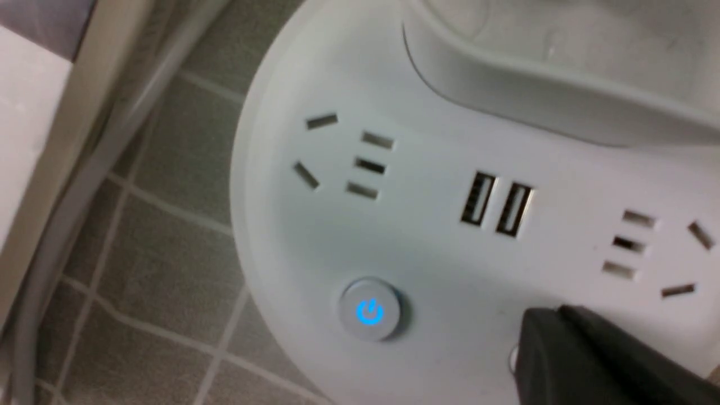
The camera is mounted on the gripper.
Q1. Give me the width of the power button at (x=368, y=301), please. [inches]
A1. 0.6 in

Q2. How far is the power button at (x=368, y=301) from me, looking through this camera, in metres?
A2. 0.125 m

